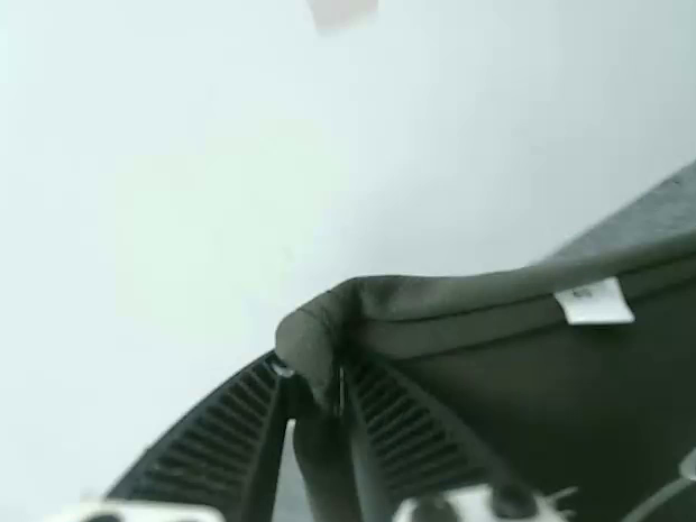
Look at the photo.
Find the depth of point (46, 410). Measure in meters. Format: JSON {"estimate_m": 0.485}
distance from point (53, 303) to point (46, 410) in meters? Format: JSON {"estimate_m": 0.110}
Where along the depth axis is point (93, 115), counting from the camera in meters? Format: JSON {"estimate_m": 0.416}
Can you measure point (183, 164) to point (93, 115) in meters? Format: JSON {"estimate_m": 0.079}
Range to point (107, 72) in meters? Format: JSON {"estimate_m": 0.408}
